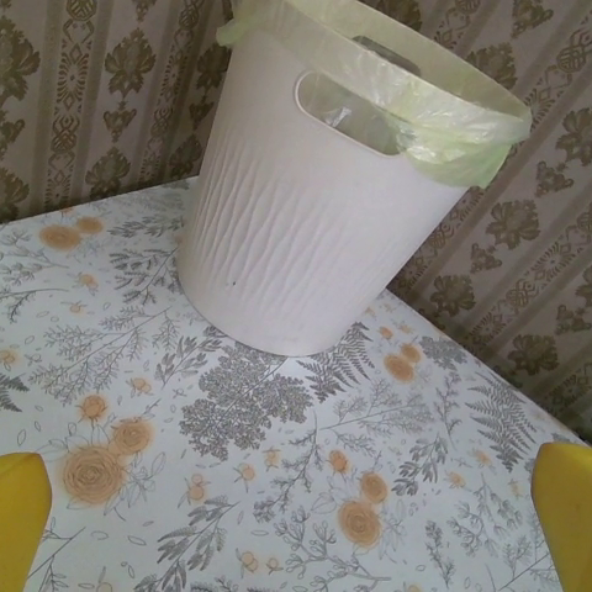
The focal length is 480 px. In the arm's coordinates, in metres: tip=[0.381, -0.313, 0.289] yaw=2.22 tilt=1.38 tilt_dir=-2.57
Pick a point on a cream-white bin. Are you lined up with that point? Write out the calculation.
Cream-white bin: at (311, 210)
Spot straight below the gripper: below the image
Error right in the image ≈ 0.057 m
Error up in the image ≈ 0.290 m
Image right, in the arm's axes = (cos(yaw), sin(yaw)) = (cos(2.22), sin(2.22)) = (-0.605, 0.797)
Image up, in the arm's axes = (-sin(yaw), cos(yaw)) = (-0.797, -0.605)
Move = error right × image right + error up × image up = 0.057 × (-0.605, 0.797) + 0.290 × (-0.797, -0.605) = (-0.266, -0.130) m
New position = tip + move = (0.381, -0.313) + (-0.266, -0.130) = (0.115, -0.443) m
Length of the move = √((-0.266)² + (-0.130)²) = 0.296 m
Lined up (within 0.02 m)? 0.296 ≥ 0.02, so no
